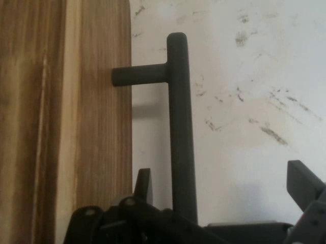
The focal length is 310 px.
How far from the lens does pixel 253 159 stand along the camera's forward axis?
0.845 feet

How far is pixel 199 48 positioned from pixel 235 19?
0.140 feet

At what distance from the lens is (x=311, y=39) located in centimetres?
27.3

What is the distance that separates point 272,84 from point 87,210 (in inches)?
8.10

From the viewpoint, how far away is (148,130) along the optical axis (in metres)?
0.281

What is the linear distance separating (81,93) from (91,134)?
25mm

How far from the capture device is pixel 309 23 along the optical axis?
0.908 ft

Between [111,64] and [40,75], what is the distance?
0.079 metres

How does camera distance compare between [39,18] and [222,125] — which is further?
[222,125]

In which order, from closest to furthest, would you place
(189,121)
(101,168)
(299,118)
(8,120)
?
(8,120)
(101,168)
(189,121)
(299,118)

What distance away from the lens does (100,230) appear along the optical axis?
0.113 m

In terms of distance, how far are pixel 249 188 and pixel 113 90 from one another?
13.5cm

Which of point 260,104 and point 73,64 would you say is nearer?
point 73,64

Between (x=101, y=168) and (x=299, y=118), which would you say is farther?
(x=299, y=118)

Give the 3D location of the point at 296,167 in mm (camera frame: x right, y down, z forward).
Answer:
(69, 24, 162)

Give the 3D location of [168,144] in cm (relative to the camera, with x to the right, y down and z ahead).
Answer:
(0.5, 2.1, 27.5)

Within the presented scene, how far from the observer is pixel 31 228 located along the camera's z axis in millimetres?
137

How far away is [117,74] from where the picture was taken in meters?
0.225

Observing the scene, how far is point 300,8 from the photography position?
0.282 m

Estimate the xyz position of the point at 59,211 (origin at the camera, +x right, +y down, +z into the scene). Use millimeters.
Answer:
(-49, 42, 145)

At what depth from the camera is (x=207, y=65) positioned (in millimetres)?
286

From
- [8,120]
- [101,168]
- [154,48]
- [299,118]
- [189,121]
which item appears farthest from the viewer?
[154,48]

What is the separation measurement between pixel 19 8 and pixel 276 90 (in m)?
0.205
